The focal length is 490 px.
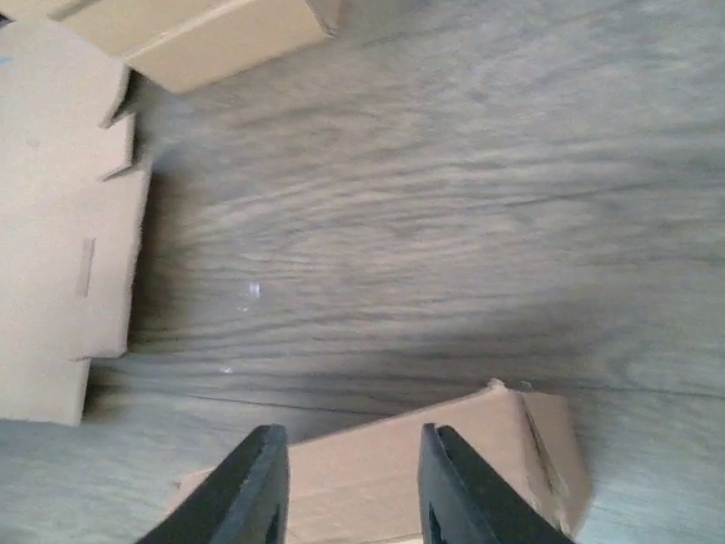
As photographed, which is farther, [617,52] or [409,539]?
[617,52]

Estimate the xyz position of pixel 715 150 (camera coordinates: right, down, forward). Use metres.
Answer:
(0.175, -0.060, 0.248)

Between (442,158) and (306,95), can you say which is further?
(306,95)

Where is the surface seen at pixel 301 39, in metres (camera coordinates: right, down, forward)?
(-0.049, -0.186, 0.392)

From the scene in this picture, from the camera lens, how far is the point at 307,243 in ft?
1.166

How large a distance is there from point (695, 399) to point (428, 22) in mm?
285

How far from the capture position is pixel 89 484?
41.0 cm

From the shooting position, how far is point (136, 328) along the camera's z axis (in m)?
0.424

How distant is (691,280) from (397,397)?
16.6cm

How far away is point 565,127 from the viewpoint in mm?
286

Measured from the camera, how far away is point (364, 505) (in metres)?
0.183

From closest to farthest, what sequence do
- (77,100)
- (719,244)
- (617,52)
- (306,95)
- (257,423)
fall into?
(719,244)
(617,52)
(257,423)
(306,95)
(77,100)

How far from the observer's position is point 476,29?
0.328 meters

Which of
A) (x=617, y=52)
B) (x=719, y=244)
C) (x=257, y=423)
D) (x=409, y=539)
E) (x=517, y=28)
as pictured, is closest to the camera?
(x=409, y=539)

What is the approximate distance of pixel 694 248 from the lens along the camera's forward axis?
0.797 ft

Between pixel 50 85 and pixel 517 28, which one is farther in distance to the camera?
pixel 50 85

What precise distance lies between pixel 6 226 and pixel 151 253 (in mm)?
274

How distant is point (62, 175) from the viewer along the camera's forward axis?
53.1 centimetres

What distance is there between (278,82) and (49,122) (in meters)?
0.339

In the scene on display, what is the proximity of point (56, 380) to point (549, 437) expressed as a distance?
0.452 m

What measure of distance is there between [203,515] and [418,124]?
0.309 metres

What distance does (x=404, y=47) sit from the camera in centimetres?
35.3

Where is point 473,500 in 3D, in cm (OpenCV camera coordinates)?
(1.5, 3.0, 6.5)
